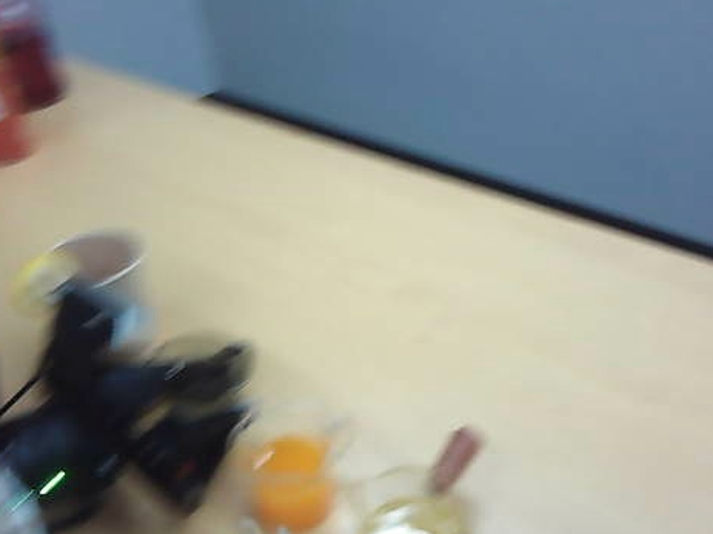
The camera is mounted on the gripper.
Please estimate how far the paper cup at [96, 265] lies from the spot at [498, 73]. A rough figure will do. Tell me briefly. About 152cm.
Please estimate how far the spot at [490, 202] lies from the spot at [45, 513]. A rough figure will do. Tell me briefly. About 51cm.
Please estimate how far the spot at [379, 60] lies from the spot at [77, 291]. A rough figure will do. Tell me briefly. About 179cm.
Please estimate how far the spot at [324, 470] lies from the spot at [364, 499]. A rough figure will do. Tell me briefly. About 4cm.
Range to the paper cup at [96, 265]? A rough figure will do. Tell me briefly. About 54cm from the camera.
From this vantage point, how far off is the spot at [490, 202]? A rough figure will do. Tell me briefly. About 73cm.
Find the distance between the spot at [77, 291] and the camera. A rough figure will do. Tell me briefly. It's 41cm away.
